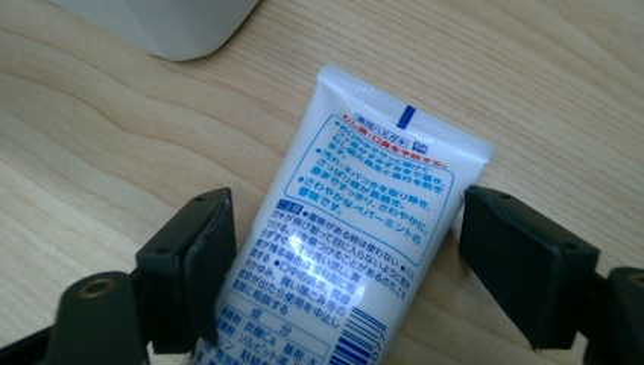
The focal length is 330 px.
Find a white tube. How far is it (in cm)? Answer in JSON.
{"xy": [357, 236], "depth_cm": 8.6}
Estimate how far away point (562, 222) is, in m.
0.108
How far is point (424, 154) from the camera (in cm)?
9.8
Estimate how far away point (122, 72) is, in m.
0.121
